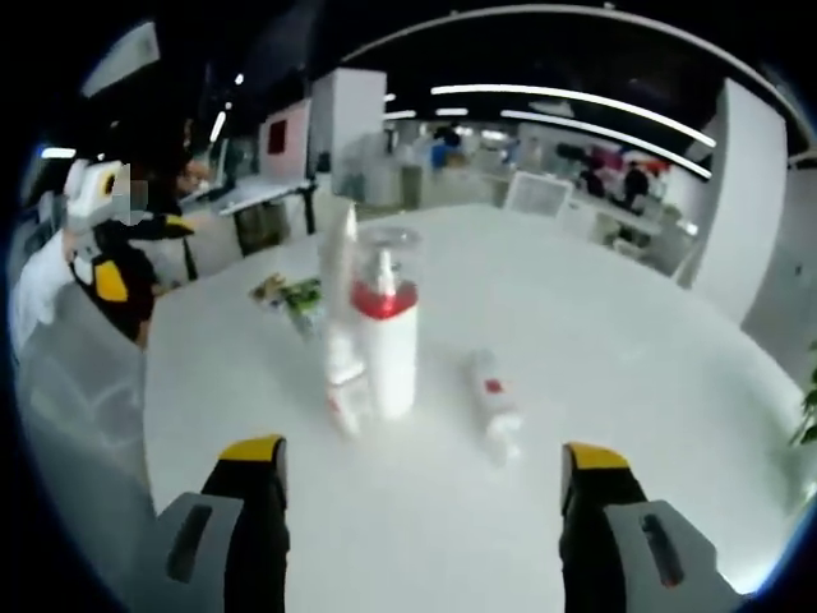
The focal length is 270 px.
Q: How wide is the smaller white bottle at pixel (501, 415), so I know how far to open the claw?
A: 1.3 inches
